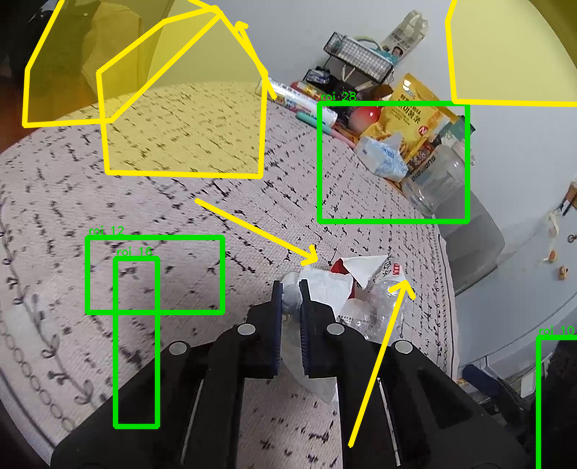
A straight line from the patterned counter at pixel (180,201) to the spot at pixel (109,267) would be 8.5 centimetres long.
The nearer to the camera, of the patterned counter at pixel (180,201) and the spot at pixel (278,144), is the patterned counter at pixel (180,201).
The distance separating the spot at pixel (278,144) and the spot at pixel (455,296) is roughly 137.6 centimetres.
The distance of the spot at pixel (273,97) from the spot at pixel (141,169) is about 37.2 centimetres.
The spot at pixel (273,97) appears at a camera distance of 43.5 centimetres.
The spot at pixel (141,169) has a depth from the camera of 17.2 centimetres.
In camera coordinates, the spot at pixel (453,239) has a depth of 70.4 centimetres.
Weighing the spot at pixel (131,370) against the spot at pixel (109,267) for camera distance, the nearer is the spot at pixel (131,370).
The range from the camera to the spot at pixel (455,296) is 103.8 centimetres.
